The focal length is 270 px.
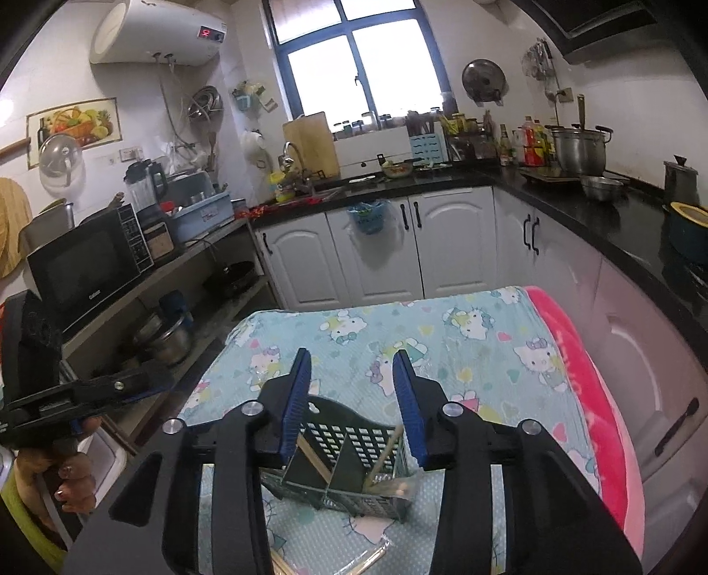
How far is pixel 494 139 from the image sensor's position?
4.174 ft

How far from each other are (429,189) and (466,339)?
87.2 cm

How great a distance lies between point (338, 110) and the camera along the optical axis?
1.57 meters

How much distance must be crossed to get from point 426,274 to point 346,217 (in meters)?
0.49

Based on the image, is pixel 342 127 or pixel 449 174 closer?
pixel 449 174

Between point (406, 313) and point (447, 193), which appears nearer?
point (406, 313)

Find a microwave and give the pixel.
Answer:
(84, 266)

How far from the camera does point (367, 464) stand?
27.9 centimetres

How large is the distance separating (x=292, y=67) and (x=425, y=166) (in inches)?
49.55

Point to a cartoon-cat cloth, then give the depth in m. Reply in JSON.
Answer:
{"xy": [443, 341], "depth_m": 0.472}

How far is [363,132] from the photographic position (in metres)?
1.57

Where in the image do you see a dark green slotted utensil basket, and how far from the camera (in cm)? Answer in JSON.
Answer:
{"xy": [354, 447], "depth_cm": 26.3}

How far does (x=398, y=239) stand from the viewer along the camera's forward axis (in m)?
1.27

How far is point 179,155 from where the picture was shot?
122.9cm

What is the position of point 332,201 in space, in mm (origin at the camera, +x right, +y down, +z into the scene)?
(-93, -423, 1244)

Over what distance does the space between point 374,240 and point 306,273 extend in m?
0.42

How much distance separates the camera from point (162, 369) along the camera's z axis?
14.9cm

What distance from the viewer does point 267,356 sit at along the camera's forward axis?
0.57 metres

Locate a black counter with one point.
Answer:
[598, 212]

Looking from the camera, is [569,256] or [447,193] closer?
[569,256]

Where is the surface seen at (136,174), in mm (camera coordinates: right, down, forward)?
(-839, -453, 739)
